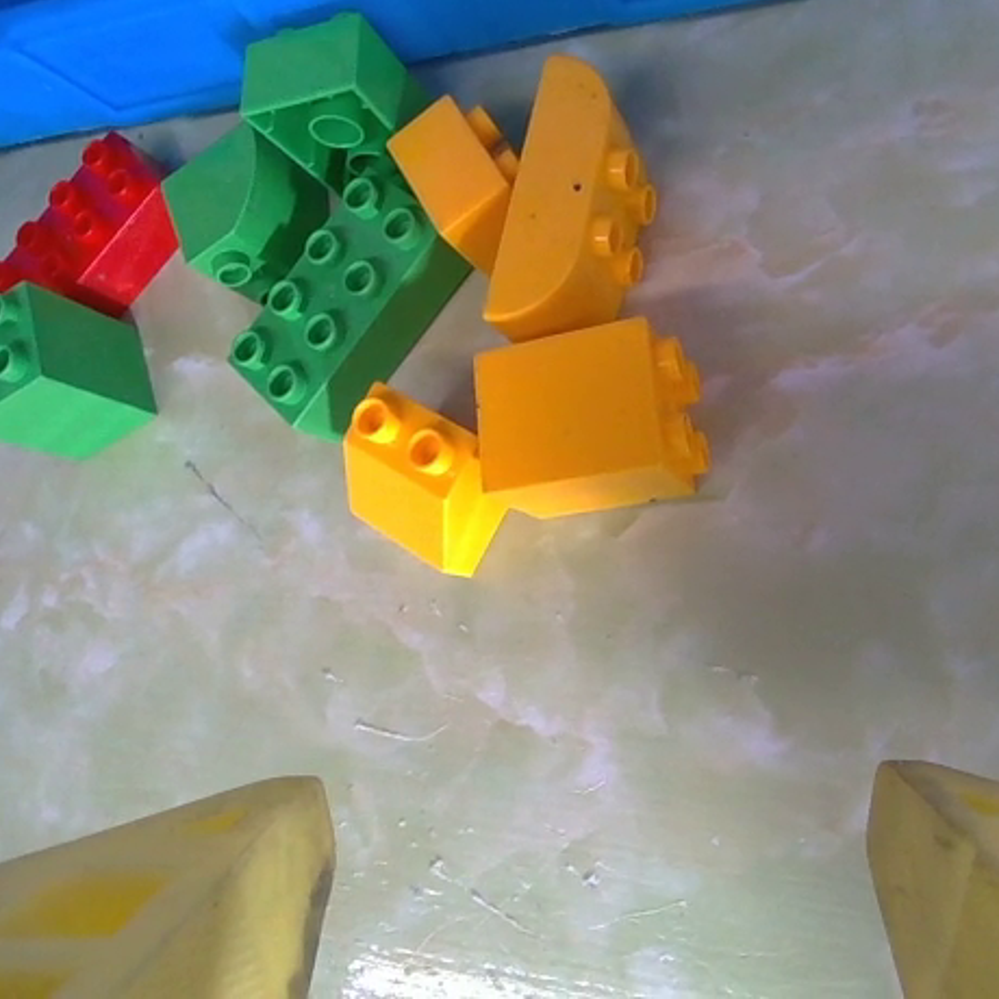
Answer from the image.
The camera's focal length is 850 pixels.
Name the object, the small green brick at x=329, y=92 or the green lego at x=48, y=374, that is farther from the gripper's fingertips.

The green lego

is the bright blue plastic tray at x=5, y=48 down or up from the green lego at x=48, y=374 in the frame

Up

in this photo, which way does the bright blue plastic tray at x=5, y=48 have to slide to end up at the small green brick at x=329, y=92: right or left?

Right

